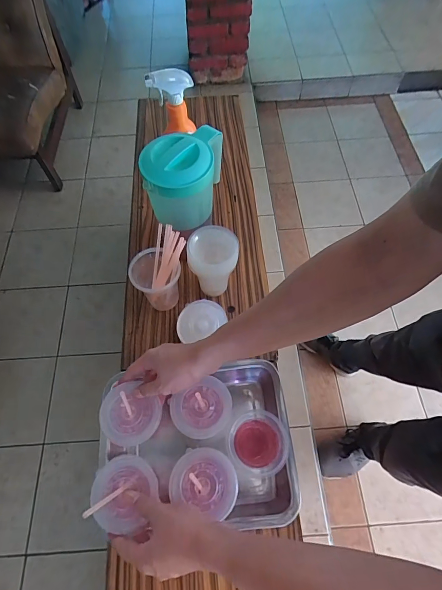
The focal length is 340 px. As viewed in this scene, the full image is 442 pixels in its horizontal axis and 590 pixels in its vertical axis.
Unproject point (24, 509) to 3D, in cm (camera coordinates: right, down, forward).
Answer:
(-61.2, 66.4, 104.9)

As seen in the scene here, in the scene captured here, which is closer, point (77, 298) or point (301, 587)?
point (301, 587)

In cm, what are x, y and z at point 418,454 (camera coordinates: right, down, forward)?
(35.3, 28.4, 61.2)

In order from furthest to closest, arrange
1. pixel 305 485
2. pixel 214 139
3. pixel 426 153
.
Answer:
1. pixel 426 153
2. pixel 305 485
3. pixel 214 139

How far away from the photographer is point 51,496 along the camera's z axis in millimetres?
1066

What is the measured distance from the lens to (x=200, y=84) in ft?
6.093

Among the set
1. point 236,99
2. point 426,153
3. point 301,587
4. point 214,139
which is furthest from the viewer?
point 426,153

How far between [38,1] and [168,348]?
1.675 m

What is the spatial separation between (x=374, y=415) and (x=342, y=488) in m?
0.282

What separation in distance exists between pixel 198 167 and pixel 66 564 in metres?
1.142

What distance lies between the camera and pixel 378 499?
3.664 ft

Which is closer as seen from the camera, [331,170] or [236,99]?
[236,99]

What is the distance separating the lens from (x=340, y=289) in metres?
0.374

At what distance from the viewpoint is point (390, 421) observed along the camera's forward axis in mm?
1231

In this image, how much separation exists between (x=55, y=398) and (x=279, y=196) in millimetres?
1299

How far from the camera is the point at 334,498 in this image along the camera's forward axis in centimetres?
112.1

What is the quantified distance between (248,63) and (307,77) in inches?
13.23

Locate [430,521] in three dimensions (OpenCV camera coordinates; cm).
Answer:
(66.6, 71.9, 109.1)

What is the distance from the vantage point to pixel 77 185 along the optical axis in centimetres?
160.3

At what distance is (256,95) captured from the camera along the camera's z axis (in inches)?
73.53

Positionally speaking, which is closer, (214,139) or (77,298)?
(214,139)

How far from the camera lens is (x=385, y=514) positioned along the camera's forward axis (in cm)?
110.5

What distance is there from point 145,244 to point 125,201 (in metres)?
0.862
